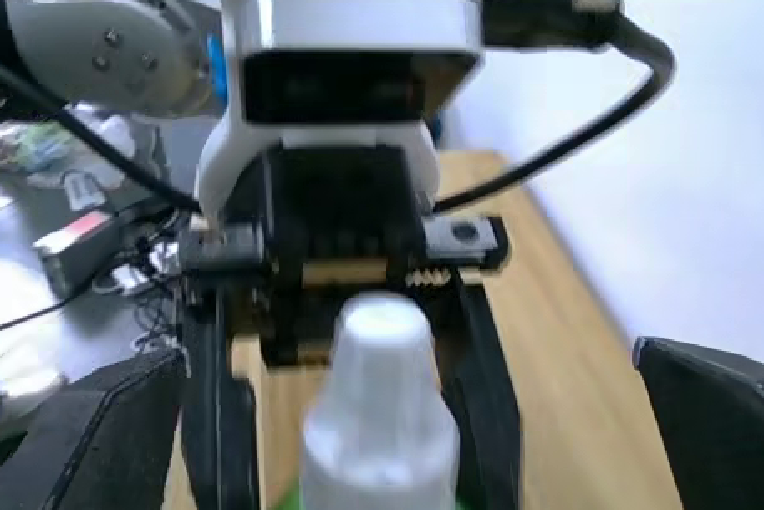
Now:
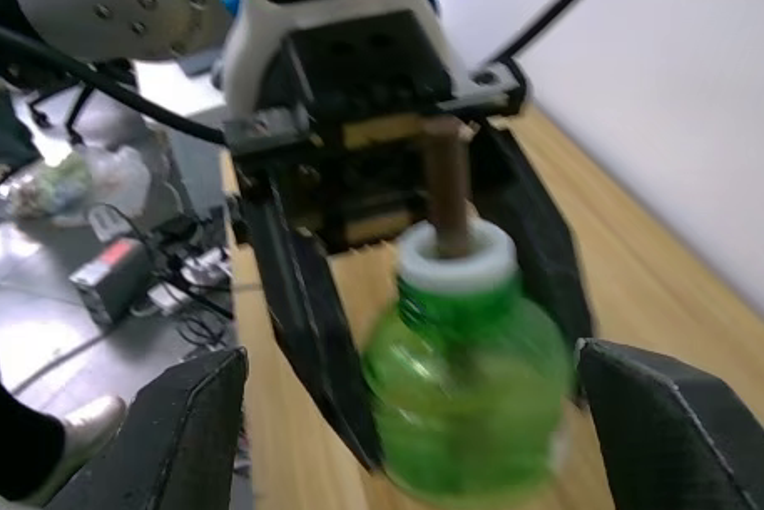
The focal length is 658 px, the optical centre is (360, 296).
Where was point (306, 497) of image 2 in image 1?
out of view
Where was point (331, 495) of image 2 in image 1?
out of view
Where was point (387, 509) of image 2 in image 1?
out of view
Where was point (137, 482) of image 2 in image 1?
on the gripper
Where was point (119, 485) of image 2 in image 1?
on the gripper
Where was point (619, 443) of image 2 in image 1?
on the gripper
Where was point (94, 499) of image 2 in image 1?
on the gripper
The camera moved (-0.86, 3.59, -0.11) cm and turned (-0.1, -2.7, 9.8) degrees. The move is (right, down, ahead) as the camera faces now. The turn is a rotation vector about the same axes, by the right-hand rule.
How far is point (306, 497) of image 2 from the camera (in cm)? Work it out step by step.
Same point in image 1: out of view, so can't triangulate
Depth by eye ~ 31.1 cm
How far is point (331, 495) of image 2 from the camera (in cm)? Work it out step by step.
Same point in image 1: out of view, so can't triangulate
Depth by eye ~ 30.9 cm
